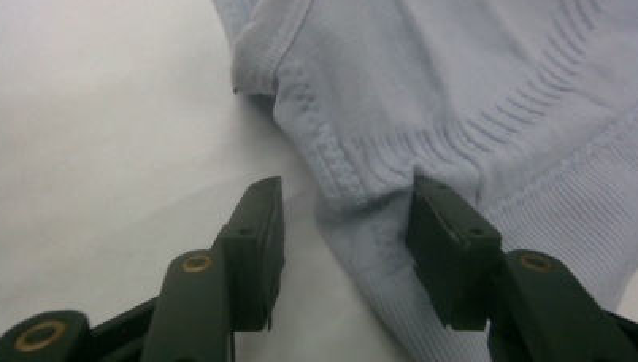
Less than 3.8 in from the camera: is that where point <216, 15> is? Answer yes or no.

No.

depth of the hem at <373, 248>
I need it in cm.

9.5 cm.

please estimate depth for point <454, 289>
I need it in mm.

72 mm.

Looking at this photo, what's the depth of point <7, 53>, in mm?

119 mm.

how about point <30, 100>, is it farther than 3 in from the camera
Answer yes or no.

Yes.

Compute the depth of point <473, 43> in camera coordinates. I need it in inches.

5.9 in.

